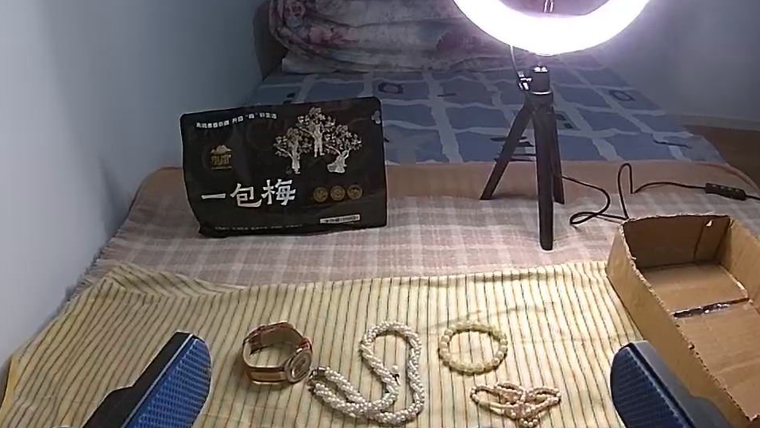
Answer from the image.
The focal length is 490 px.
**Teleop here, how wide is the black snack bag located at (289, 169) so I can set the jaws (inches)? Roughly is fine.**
roughly 6 in

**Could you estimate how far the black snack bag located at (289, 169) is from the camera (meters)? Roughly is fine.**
roughly 0.55 m

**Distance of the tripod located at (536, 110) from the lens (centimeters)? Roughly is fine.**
roughly 53 cm

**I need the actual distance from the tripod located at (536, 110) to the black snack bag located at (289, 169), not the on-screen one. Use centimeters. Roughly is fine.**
roughly 29 cm

